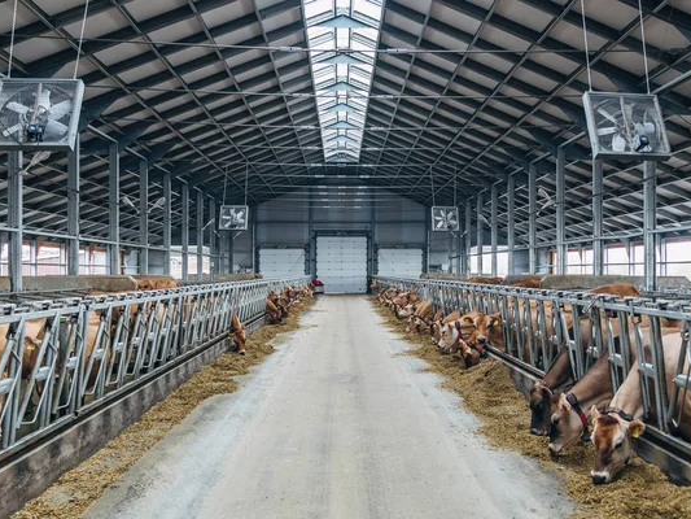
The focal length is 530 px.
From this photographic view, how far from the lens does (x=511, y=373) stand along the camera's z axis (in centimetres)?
712

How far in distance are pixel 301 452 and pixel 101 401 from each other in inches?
74.3

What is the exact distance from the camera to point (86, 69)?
1310 cm

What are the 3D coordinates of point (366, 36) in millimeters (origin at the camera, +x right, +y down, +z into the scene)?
(672, -7205, 17018)

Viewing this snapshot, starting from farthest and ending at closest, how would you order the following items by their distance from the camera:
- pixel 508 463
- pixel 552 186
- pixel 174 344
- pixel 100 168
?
pixel 552 186 > pixel 100 168 > pixel 174 344 > pixel 508 463

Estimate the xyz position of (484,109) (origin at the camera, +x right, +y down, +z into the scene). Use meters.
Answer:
(5.01, -5.41, 18.99)

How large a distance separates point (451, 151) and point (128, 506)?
2451 cm

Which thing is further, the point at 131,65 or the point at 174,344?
the point at 131,65

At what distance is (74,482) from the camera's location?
3819 millimetres

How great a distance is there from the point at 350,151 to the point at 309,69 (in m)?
14.7

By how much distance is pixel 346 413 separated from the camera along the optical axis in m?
5.94

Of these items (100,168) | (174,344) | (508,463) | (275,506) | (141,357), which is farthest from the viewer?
(100,168)

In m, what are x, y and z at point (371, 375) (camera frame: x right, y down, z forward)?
(0.40, 1.80, 8.17)

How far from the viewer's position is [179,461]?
14.3ft

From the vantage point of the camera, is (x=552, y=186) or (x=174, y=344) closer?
(x=174, y=344)

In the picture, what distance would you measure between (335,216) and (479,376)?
3336 cm

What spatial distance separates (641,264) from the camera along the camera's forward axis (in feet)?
91.6

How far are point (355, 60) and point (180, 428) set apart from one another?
49.8 ft

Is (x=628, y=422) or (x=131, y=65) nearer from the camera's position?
(x=628, y=422)

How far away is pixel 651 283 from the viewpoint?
13529 millimetres

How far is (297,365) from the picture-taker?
356 inches

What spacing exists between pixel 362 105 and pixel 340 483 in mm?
21588

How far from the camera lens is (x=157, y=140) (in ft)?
66.6
